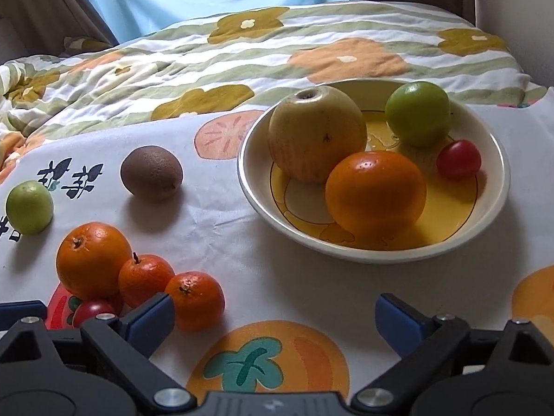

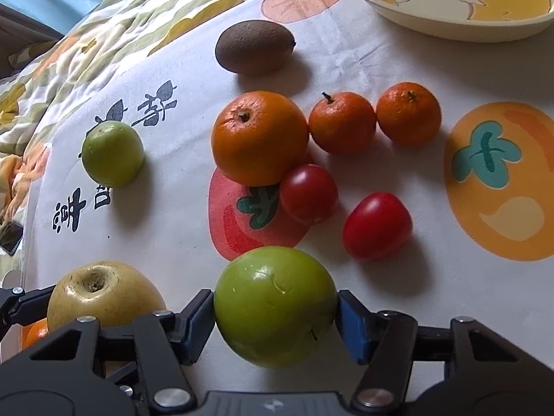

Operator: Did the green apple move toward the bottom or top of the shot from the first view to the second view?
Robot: Bottom
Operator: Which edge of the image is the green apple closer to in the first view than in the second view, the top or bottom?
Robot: Top
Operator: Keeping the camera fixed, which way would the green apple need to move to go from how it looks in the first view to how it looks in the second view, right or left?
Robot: Left
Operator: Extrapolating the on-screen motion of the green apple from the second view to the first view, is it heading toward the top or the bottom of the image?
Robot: The top
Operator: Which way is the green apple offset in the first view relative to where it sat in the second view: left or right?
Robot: Right
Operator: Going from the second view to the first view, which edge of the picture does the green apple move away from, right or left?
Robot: Left
